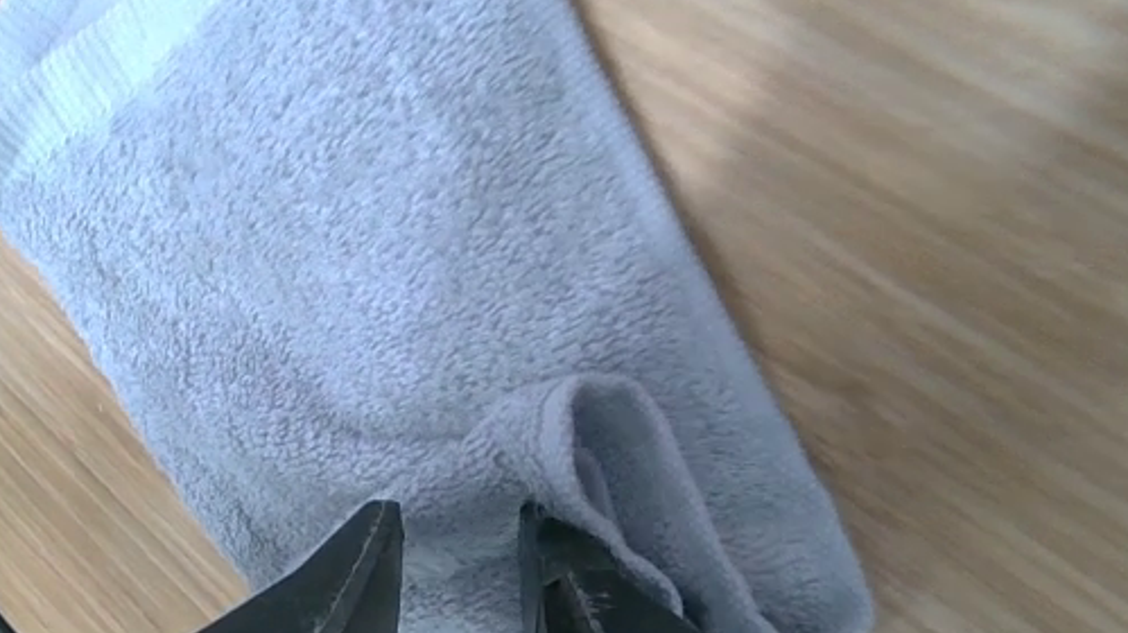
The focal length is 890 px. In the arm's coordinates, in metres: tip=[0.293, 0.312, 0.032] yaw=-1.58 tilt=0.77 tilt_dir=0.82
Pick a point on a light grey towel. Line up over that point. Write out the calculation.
Light grey towel: pixel (324, 179)
Spot straight below the gripper: (461, 515)
Gap right in the image ≈ -0.033 m
Gap up in the image ≈ 0.052 m
Image right, in the arm's axes = (cos(yaw), sin(yaw)) = (cos(-1.58), sin(-1.58)) = (-0.009, -1.000)
Image up, in the arm's axes = (-sin(yaw), cos(yaw)) = (1.000, -0.009)
Move = gap right × image right + gap up × image up = -0.033 × (-0.009, -1.000) + 0.052 × (1.000, -0.009) = (0.052, 0.033) m
New position = tip + move = (0.293, 0.312) + (0.052, 0.033) = (0.345, 0.345) m
Distance to move = √(0.052² + 0.033²) = 0.062 m
Already lined up (within 0.02 m)? 0.062 ≥ 0.02, so no
